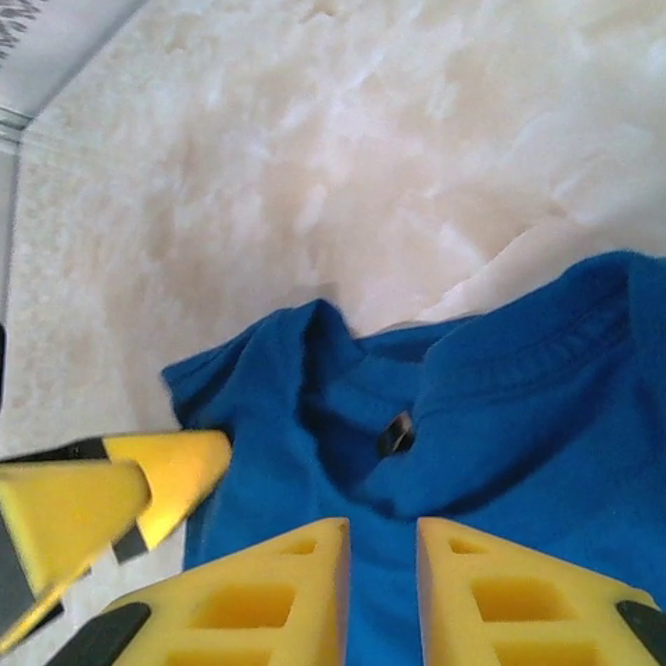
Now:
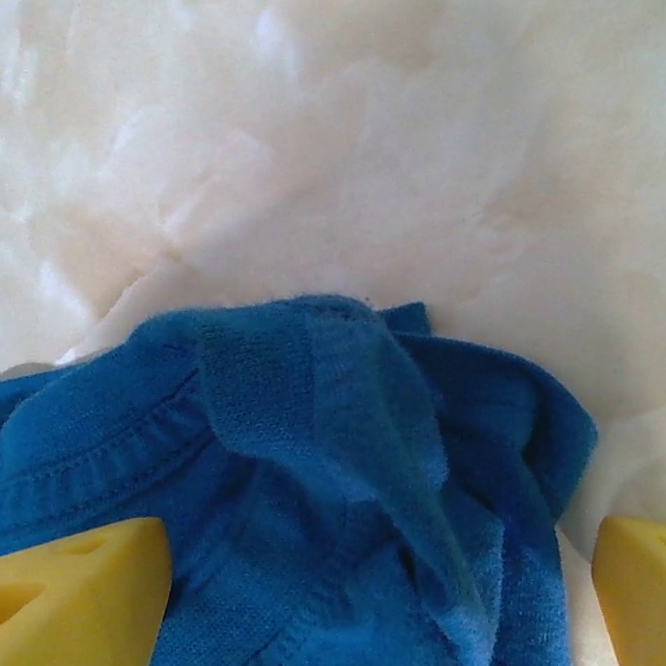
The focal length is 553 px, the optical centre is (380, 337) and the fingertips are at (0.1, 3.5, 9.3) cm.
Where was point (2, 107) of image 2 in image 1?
[424, 121]
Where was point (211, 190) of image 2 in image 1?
[597, 166]
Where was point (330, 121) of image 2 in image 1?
out of view
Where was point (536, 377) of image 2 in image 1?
out of view
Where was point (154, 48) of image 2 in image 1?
[556, 74]
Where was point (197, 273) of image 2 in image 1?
[580, 224]
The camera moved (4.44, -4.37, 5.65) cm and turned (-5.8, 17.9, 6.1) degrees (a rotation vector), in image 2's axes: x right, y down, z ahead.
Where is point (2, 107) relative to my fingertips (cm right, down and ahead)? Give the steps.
Same point in image 1: (424, 121)
Lens distortion: small
With the camera's turn undone = (424, 121) rotated by (5.8, -17.9, -6.1) degrees = (218, 51)
Shift in x = 218 − 2 = 216 px
Pixels from centre = 218 − 380 = -162 px
Depth = (focal length × move right − pixels from centre × move ahead) ÷ shift = (553 × 4.44 − (-162) × 5.65) ÷ 216 = (2455.32 − (-915.3)) ÷ 216 = 3370.62 ÷ 216 = 15.6 cm
Right of the camera ≈ -10.9 cm
Down from the camera ≈ -6.6 cm
Offset = (right, down, depth) − fingertips = (-10.9, -6.6, 15.6) − (0.1, 3.5, 9.3) = (-11.0, -10.1, 6.3) cm
Is that point where the fingertips would close? no
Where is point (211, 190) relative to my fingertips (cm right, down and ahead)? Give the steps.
Same point in image 1: (597, 166)
Lens distortion: small
With the camera's turn undone = (597, 166) rotated by (5.8, -17.9, -6.1) degrees = (397, 103)
Shift in x = 397 − 211 = 186 px
Pixels from centre = 397 − 380 = 17 px
Depth = (focal length × move right − pixels from centre × move ahead) ÷ shift = (553 × 4.44 − 17 × 5.65) ÷ 186 = (2455.32 − 96.05) ÷ 186 = 2359.27 ÷ 186 = 12.7 cm
Right of the camera = (x − centre x) × depth ÷ focal length = (211 − 380) × 12.7 ÷ 553 = -3.9 cm
Down from the camera = (y − centre y) × depth ÷ focal length = (190 − 337) × 12.7 ÷ 553 = -3.4 cm
Offset = (right, down, depth) − fingertips = (-3.9, -3.4, 12.7) − (0.1, 3.5, 9.3) = (-4.0, -6.9, 3.4) cm
Is that point where the fingertips would close? no
